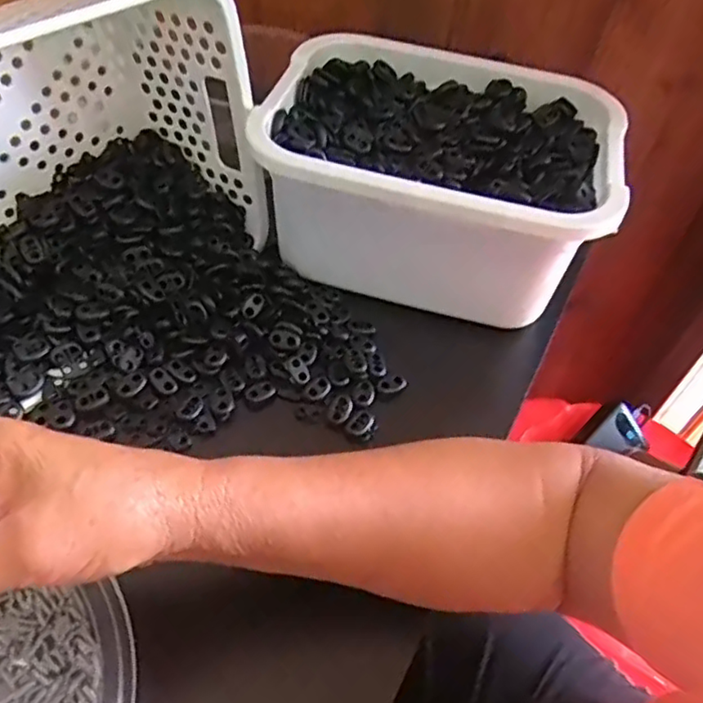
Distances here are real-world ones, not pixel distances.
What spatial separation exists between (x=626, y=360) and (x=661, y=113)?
0.540 meters

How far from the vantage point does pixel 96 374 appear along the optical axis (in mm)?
429

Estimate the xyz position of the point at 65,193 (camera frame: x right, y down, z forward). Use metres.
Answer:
(-0.207, -0.114, 0.469)

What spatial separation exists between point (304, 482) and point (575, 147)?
0.328 metres

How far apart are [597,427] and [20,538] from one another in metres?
0.652

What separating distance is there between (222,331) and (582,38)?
0.461 metres

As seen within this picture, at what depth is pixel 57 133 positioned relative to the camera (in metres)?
0.466

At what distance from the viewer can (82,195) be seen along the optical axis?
471 mm

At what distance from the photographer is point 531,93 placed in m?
0.537

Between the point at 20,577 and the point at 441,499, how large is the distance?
180 mm

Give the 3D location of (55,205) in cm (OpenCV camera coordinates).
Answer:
(-21.3, -10.5, 46.6)

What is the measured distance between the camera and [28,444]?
25.5cm

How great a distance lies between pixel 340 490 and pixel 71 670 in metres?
0.161

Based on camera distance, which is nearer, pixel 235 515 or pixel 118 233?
pixel 235 515

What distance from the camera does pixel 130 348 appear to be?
437 mm

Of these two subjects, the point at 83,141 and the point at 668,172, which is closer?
the point at 83,141

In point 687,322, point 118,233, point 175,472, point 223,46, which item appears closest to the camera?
point 175,472

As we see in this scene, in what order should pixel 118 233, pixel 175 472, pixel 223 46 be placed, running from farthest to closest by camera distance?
pixel 118 233 > pixel 223 46 > pixel 175 472

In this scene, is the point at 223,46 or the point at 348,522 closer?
the point at 348,522

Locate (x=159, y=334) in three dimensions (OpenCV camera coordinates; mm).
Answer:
(-131, -11, 443)

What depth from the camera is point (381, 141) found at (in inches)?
18.82

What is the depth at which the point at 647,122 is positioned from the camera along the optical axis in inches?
29.06

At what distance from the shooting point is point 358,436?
42.1 centimetres
